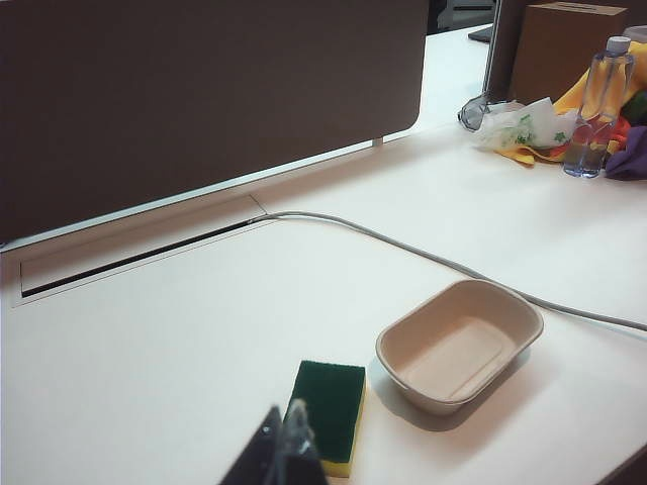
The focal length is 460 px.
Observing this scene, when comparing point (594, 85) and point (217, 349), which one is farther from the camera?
point (594, 85)

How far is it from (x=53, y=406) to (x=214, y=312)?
0.616 ft

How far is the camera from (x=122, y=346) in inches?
20.67

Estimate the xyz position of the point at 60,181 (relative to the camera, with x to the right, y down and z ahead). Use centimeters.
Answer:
(-38.8, -9.1, 66.0)

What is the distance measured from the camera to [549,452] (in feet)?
1.35

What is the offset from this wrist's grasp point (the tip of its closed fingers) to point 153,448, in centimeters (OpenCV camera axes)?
(-14.4, 10.2, 20.4)

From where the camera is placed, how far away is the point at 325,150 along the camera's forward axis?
85.0 cm

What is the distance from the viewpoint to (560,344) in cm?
51.4

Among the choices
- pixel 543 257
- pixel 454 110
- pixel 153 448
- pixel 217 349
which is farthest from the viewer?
pixel 454 110

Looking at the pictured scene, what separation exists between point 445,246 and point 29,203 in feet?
1.97

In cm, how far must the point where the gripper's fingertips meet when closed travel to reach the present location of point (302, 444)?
3.2

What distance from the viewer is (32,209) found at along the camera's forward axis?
2.186 feet

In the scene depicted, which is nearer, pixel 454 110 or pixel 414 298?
pixel 414 298

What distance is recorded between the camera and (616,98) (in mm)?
714

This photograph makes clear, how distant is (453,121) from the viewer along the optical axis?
97.8cm

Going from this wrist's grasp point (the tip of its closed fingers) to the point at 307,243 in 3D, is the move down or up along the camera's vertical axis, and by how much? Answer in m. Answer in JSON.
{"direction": "up", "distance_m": 0.087}

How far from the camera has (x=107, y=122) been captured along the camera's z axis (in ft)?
2.10

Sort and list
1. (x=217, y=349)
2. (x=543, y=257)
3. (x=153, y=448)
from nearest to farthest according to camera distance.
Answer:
(x=153, y=448) → (x=217, y=349) → (x=543, y=257)

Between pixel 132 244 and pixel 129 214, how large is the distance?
83 millimetres

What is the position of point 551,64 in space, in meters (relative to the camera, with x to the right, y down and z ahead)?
(0.416, -0.340, 0.867)

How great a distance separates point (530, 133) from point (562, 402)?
527 millimetres

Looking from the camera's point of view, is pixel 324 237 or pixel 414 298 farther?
pixel 324 237

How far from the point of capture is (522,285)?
59.2 cm

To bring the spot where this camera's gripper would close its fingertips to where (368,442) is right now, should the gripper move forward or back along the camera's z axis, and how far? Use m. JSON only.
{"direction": "forward", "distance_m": 0.206}

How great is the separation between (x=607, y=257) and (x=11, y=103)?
805mm

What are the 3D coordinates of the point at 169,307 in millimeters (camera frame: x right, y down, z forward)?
(-201, 79, 572)

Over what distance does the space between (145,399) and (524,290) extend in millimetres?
461
